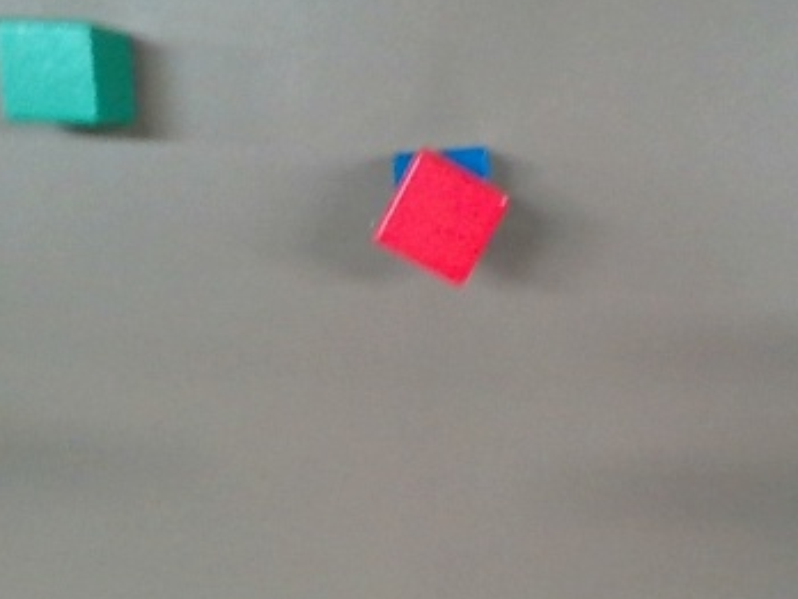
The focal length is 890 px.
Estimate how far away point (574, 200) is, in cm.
52.0
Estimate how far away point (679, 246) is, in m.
0.529
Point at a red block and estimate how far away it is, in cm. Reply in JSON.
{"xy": [443, 216], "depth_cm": 43.0}
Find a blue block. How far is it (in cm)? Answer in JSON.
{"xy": [473, 159], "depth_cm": 46.6}
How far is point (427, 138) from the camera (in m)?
0.508
